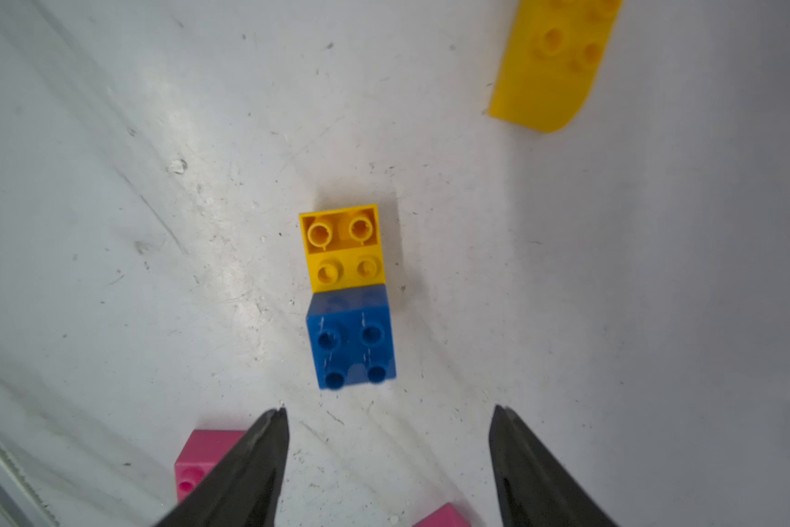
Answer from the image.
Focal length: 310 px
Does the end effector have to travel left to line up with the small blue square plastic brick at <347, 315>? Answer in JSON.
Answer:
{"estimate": true}
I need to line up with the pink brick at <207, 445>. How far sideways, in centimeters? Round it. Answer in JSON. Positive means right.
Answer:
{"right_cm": -9}
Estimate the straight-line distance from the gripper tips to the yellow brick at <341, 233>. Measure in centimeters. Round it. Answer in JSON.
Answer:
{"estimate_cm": 7}
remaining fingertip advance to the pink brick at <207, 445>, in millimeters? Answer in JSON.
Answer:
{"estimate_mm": 38}
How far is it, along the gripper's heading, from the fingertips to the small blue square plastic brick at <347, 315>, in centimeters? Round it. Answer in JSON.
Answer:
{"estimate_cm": 3}
